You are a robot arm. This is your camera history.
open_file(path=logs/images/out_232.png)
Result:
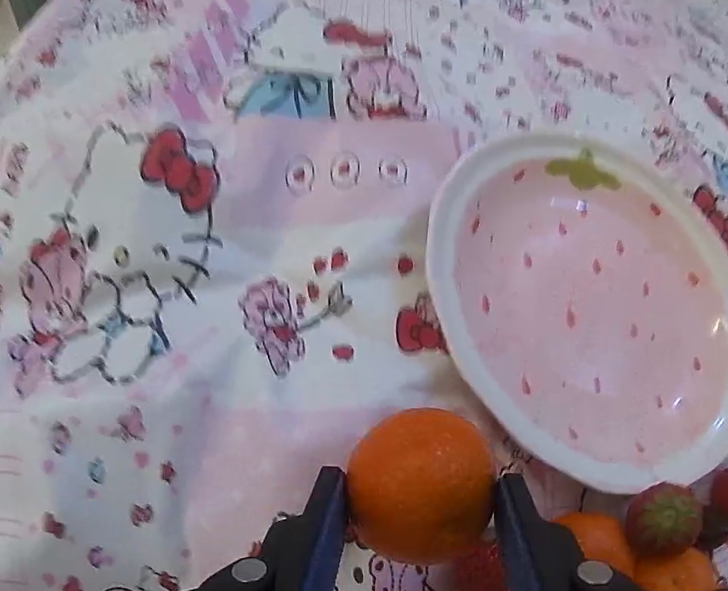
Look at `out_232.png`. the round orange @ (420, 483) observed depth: 99 millimeters
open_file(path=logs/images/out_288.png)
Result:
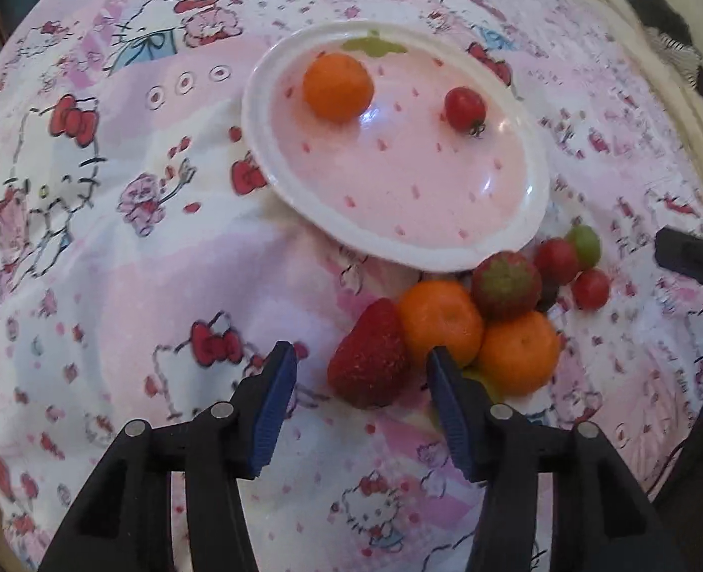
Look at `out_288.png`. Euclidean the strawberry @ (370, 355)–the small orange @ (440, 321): 35 millimeters
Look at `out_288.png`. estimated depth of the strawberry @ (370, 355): 108 millimeters
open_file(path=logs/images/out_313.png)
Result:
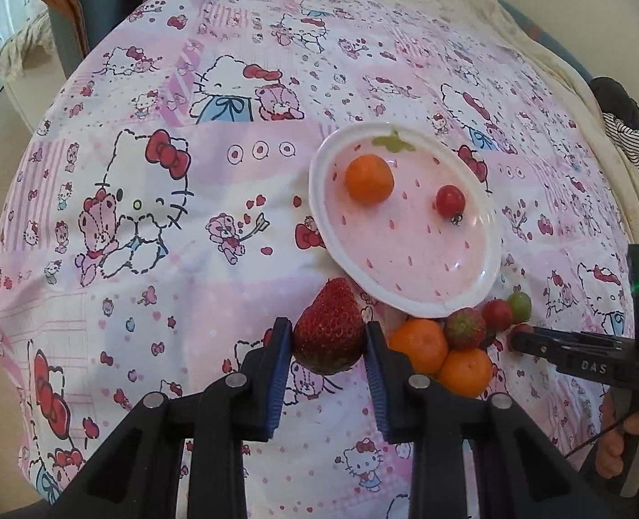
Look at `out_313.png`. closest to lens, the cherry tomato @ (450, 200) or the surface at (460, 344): the surface at (460, 344)
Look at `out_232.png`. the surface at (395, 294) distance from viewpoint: 200 millimeters
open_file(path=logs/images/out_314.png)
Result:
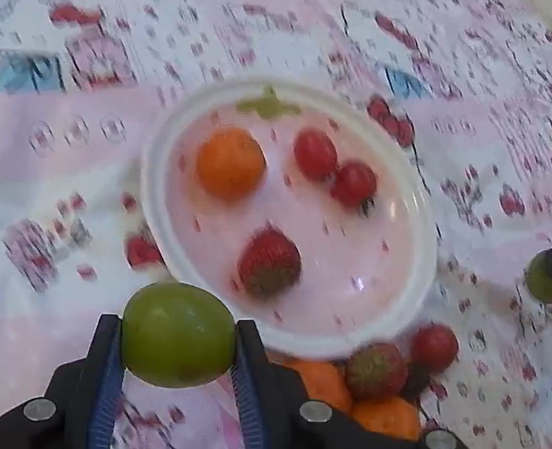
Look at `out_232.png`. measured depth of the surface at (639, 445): 181 millimeters
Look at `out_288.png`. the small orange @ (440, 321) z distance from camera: 122 millimeters
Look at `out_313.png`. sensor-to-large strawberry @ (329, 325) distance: 107 millimeters
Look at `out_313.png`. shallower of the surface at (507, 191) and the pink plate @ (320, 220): the pink plate @ (320, 220)
